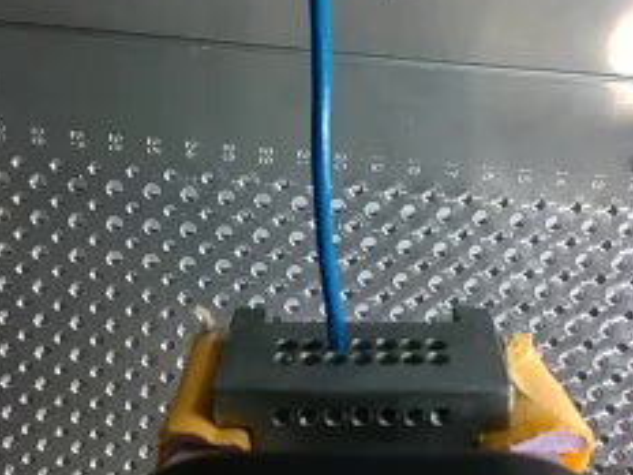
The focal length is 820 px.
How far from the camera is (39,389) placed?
1.591 feet

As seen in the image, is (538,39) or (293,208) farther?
(293,208)

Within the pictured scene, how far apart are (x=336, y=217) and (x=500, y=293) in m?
0.103

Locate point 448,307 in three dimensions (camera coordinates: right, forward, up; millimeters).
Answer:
(75, 464, -40)

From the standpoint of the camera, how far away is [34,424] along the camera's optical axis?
491 mm

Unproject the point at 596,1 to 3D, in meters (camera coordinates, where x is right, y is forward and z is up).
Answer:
(0.141, 0.411, 0.119)

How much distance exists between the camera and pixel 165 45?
16.73 inches

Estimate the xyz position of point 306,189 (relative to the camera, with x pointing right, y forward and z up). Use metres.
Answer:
(-0.005, 0.446, 0.026)

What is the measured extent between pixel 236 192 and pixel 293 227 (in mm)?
37

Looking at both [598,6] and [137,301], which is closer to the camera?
[598,6]

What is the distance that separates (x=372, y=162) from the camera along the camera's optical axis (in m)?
0.439

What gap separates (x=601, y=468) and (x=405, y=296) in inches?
6.51

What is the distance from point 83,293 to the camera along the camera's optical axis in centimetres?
46.7

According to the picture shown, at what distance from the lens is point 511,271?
1.493 ft

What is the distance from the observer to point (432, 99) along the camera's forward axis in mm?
428

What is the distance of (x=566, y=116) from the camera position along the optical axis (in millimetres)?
429

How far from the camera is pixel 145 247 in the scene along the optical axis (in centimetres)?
45.7

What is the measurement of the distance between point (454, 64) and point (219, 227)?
0.503 ft

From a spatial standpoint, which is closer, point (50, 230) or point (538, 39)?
point (538, 39)

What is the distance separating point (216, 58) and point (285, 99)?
0.132ft

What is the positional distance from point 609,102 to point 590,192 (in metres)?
0.049
